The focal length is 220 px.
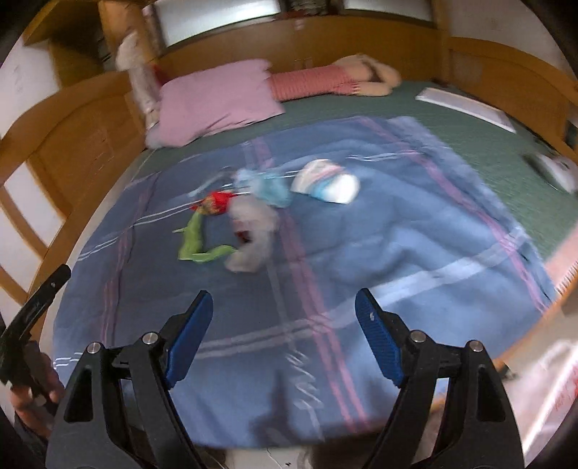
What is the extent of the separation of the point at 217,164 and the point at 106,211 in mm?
426

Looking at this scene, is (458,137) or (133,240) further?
(458,137)

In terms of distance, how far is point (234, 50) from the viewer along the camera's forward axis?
3.032 ft

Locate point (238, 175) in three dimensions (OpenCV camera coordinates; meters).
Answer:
(-0.087, -0.108, 0.390)

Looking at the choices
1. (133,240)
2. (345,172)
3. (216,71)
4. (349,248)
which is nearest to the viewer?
(349,248)

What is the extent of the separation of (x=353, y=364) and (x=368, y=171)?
0.334 m

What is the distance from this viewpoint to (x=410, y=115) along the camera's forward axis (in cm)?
60.1

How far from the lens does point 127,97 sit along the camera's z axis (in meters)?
0.661

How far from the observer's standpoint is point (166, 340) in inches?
2.73

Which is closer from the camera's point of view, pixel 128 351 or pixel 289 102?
pixel 128 351

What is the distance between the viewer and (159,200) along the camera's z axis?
0.485m

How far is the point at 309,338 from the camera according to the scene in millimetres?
221

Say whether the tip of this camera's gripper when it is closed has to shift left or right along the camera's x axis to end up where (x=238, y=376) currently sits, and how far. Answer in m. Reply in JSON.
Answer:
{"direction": "left", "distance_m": 0.054}

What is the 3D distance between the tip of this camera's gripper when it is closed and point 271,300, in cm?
14.2

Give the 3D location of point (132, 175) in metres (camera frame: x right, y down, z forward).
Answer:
(-0.617, -0.235, 0.714)

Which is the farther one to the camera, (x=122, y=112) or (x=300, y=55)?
(x=300, y=55)

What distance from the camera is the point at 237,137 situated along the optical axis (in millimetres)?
655

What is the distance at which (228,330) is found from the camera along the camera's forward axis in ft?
0.796

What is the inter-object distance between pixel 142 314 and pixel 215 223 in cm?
19.9

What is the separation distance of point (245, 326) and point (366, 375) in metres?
0.147

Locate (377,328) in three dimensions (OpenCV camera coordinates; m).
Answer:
(0.039, 0.040, 0.083)

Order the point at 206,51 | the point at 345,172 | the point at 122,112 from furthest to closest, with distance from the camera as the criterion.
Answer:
the point at 206,51 > the point at 122,112 > the point at 345,172

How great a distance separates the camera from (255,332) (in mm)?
237

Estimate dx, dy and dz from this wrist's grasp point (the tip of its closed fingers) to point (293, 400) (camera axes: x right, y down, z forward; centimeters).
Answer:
(0.5, 12.9, 4.7)

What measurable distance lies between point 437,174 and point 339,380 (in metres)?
0.405

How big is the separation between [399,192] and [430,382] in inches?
13.86

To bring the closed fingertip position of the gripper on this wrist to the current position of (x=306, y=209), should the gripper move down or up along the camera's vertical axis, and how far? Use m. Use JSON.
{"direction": "up", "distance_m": 0.077}
